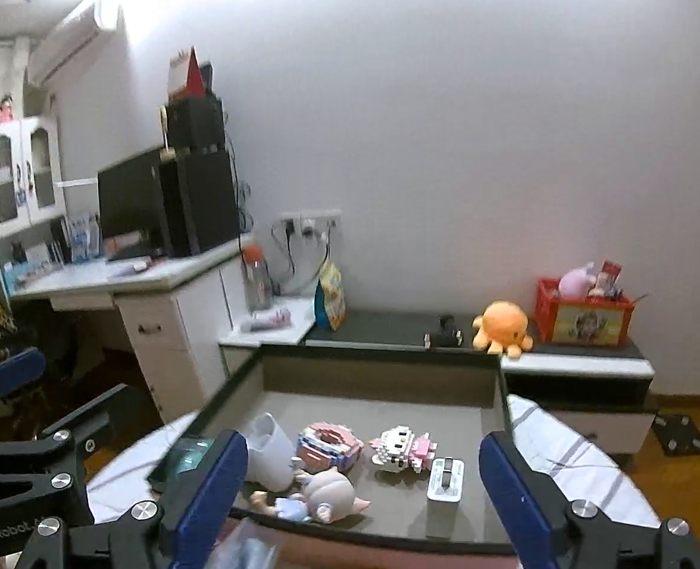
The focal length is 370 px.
In terms of depth, which comes first from the camera: the point at column 87, row 320 or the point at column 342, row 59? Answer in a sentence. Answer: Weighing the point at column 87, row 320 against the point at column 342, row 59 for camera distance, the nearer is the point at column 342, row 59.
In terms of depth, which comes first from the camera: the point at column 524, row 322 or the point at column 352, row 163? Answer in a sentence. Answer: Weighing the point at column 524, row 322 against the point at column 352, row 163 for camera distance, the nearer is the point at column 524, row 322.
In terms of depth, which comes first from the camera: the point at column 524, row 487 or the point at column 298, row 319? Answer in a sentence. Answer: Weighing the point at column 524, row 487 against the point at column 298, row 319 for camera distance, the nearer is the point at column 524, row 487.
At what distance from the camera does the point at column 284, row 106 appear, in feet? A rough figure will do. Answer in a sentence. Answer: The distance between the lens and the point at column 284, row 106 is 4 feet.
Based on this photo, what's the distance between the point at column 524, row 487 and the point at column 87, row 320, in feet? A rough figure will do. Answer in a sentence. Answer: Measured point to point, the point at column 524, row 487 and the point at column 87, row 320 are 9 feet apart.
Roughly how far is the point at column 524, row 322 from the point at column 284, row 106 in the actual scene, in feet? A rough figure will do. Answer in a sentence. Answer: The point at column 524, row 322 and the point at column 284, row 106 are 4 feet apart.
